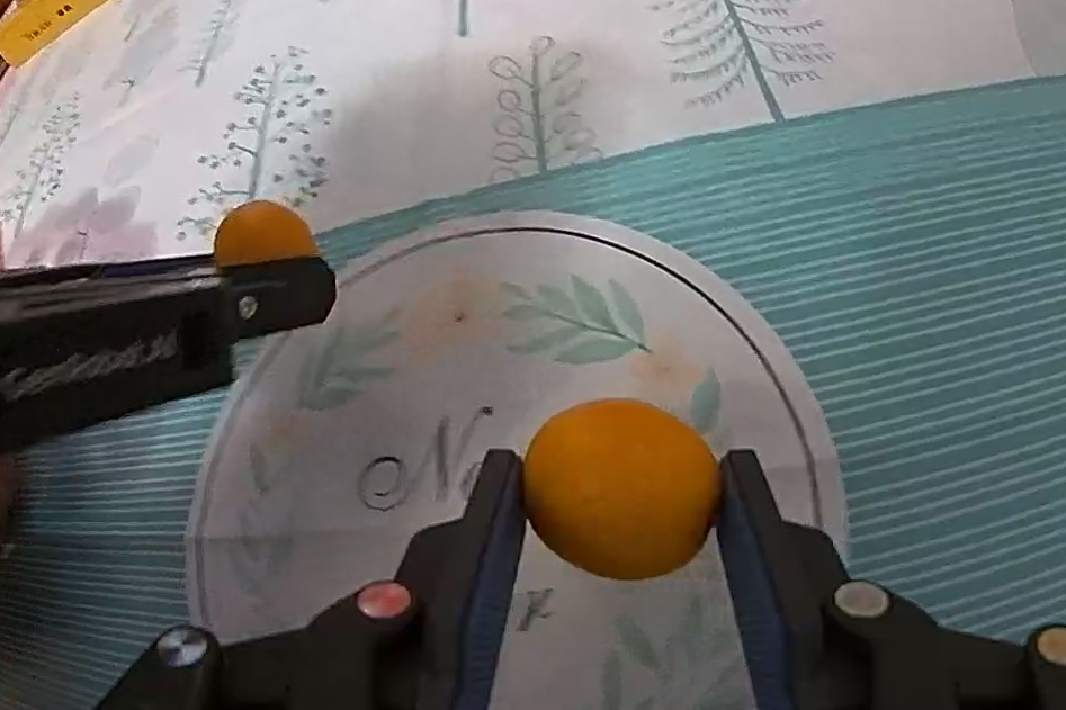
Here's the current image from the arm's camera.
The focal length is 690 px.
The estimated width of the yellow-orange lemon-like fruit seen at <619, 482> is 3.3 centimeters.
Looking through the camera, the yellow-orange lemon-like fruit seen at <619, 482> is about 10.8 centimeters away.
